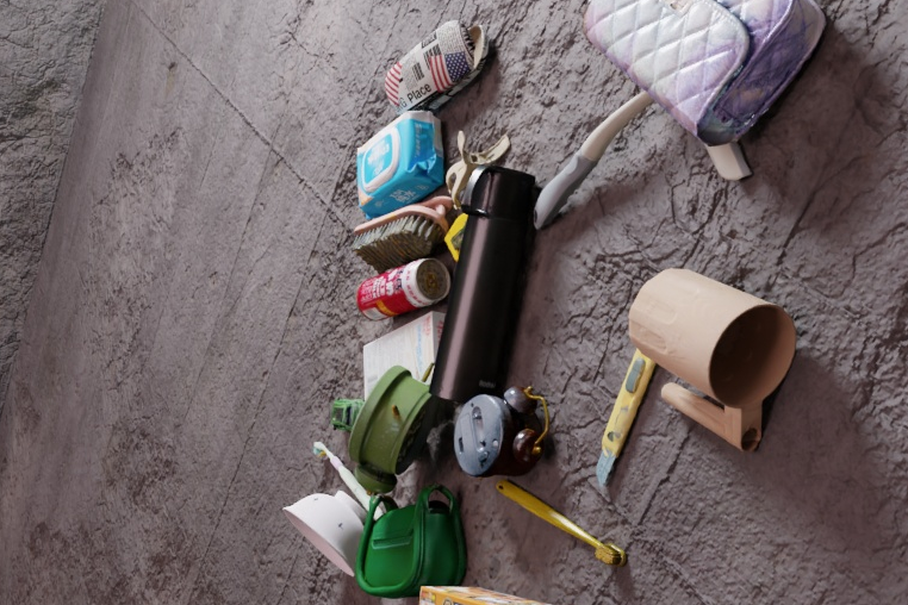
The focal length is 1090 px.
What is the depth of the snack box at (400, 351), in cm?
128.3
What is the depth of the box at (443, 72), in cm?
126.9
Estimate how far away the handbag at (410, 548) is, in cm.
119.5
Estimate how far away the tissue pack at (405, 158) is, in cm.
131.7
